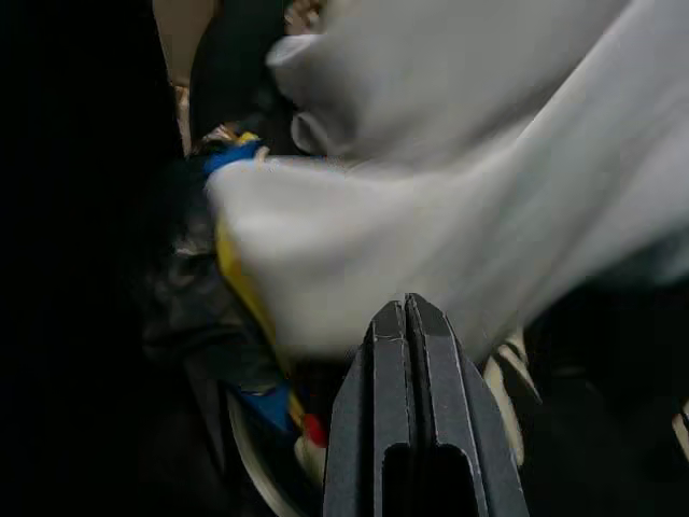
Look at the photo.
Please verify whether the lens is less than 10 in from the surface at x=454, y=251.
Yep

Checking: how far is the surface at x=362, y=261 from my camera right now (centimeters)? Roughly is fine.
12 cm

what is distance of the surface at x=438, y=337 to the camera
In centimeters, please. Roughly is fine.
8 cm

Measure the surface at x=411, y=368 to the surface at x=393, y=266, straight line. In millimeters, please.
44 mm

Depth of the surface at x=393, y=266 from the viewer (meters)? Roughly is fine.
0.12 m

